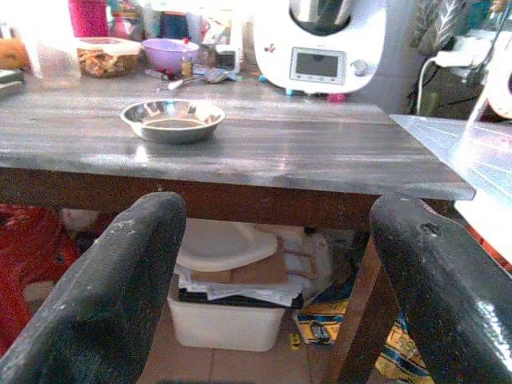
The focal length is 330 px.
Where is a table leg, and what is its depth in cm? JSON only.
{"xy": [372, 310], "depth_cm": 52.6}
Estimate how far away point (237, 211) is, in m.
0.428
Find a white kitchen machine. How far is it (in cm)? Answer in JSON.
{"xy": [317, 46], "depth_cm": 71.9}
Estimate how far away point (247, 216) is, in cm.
43.7
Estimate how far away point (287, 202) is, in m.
0.418
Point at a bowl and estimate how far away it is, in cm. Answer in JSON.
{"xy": [170, 122], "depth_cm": 49.2}
